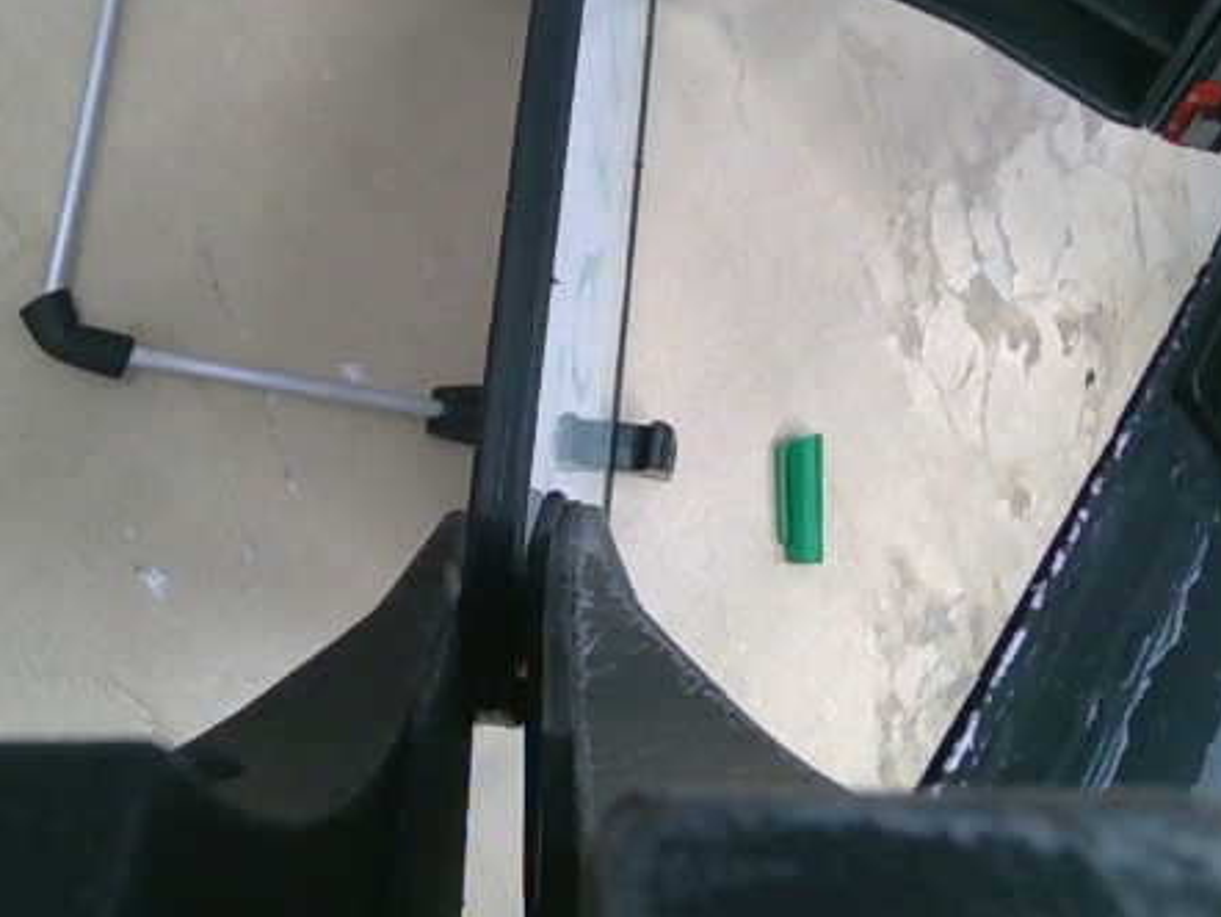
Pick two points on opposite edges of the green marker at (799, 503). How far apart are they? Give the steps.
True size: about 4.0 cm
Opposite edges: (799, 435), (799, 562)
Size in the image = 562 - 435 = 127 px
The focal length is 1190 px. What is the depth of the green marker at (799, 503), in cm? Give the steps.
Depth = focal length * true size / size in the image = 1190 * 4.0 / 127 = 37.5 cm
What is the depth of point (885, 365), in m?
0.42
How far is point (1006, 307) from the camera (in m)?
0.47
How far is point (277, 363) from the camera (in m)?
0.30
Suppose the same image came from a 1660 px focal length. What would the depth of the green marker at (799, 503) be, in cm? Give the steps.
Depth = focal length * true size / size in the image = 1660 * 4.0 / 127 = 52.3 cm
